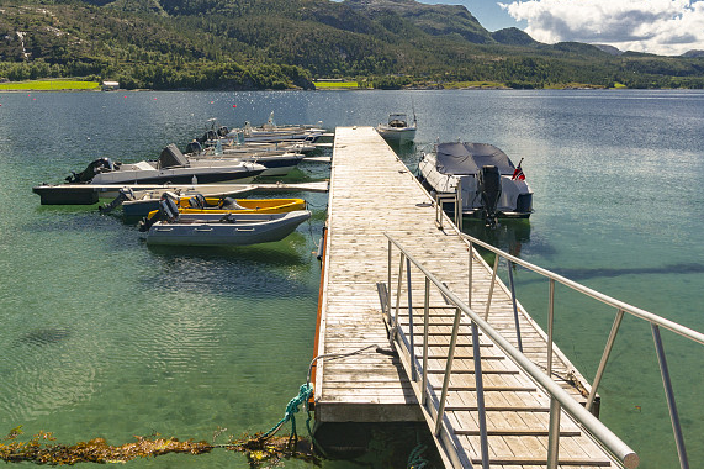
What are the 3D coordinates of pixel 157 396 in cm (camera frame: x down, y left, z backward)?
(350, 425, -1067)

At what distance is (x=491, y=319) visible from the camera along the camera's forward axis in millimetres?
10660

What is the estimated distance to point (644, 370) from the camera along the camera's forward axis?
11.9 metres

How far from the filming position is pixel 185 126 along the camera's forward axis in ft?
224

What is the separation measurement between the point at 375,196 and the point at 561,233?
8859mm

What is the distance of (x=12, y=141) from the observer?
50.7 meters

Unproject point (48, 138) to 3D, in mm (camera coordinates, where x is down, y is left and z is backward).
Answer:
(-10810, 34300, -53409)

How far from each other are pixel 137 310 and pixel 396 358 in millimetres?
9248

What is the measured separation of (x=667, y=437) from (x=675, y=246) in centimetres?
1425

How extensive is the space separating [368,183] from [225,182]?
10632 mm

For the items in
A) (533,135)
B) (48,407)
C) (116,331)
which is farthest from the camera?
(533,135)

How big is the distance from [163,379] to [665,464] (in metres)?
10.1

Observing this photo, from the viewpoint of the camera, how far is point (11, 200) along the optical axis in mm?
27467

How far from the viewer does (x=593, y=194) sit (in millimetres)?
30818

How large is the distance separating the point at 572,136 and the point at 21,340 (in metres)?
64.1

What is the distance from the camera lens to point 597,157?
45972 mm

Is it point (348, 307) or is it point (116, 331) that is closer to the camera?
point (348, 307)

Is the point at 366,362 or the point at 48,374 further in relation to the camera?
the point at 48,374

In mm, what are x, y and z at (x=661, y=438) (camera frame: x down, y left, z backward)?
(3844, -5845, -9706)

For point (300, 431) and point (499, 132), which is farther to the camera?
point (499, 132)

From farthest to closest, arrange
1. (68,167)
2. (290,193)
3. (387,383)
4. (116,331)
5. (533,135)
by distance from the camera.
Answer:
(533,135) > (68,167) > (290,193) > (116,331) > (387,383)

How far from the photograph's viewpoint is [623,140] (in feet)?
197

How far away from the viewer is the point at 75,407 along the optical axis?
10287 mm
